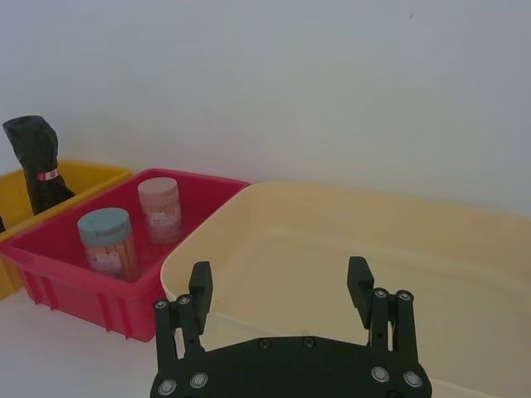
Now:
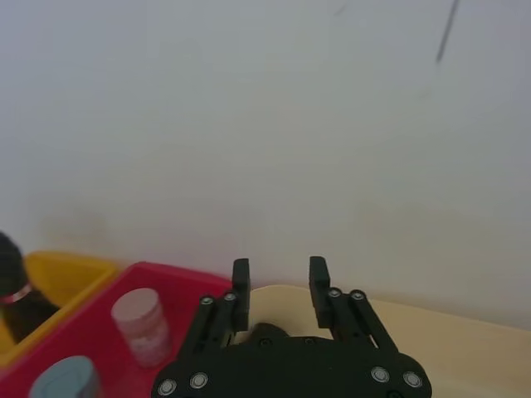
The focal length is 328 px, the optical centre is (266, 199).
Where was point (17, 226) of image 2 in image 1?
hidden
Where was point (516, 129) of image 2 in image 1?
[473, 46]
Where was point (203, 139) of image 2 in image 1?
[229, 49]
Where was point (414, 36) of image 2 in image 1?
out of view
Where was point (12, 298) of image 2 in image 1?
[45, 176]
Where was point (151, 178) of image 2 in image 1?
[176, 85]
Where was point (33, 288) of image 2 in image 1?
[60, 175]
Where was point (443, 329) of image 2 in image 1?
[410, 212]
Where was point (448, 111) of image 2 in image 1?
[426, 30]
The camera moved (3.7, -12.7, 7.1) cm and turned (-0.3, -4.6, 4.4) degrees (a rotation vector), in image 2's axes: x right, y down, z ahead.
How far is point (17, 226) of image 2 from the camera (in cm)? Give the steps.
Match in image 1: hidden, so can't triangulate
Depth ≈ 52.0 cm
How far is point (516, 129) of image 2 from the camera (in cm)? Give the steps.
Match in image 1: (473, 46)
Lens distortion: small
With the camera's turn undone = (473, 46) rotated by (0.3, 4.6, -4.4) degrees = (499, 18)
Disparity in y = 18 - 129 = -111 px
Pixels from centre = 18 - 199 = -181 px
Depth = (focal length × move down - pixels from centre × move ahead) / disparity = (328 × (-12.7) - (-181) × 7.1) / (-111) = (-4165.6 - (-1285.1)) / (-111) = -2880.5 / (-111) = 26.0 cm
